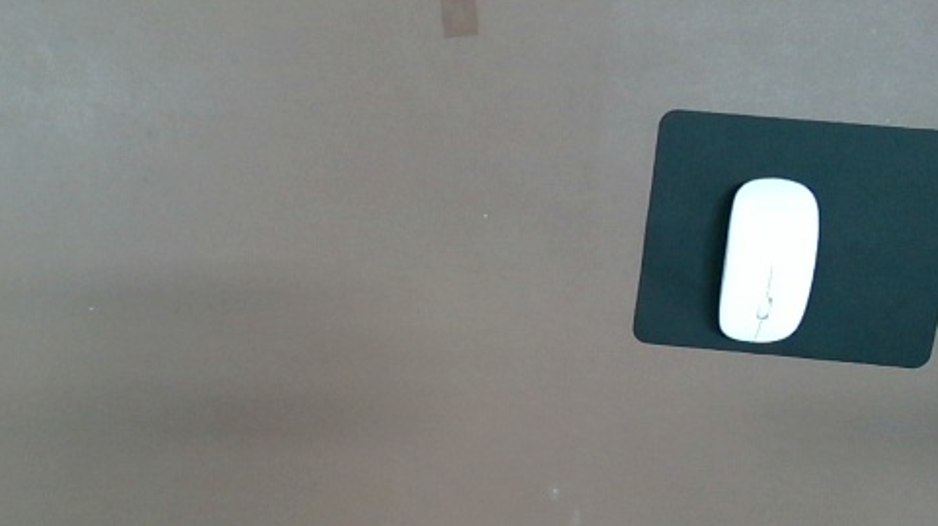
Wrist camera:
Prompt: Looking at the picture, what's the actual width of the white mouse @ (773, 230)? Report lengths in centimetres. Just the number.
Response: 5.8

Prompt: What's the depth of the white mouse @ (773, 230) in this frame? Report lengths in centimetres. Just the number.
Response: 49.6

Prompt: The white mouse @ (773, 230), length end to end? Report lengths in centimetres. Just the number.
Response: 11.0

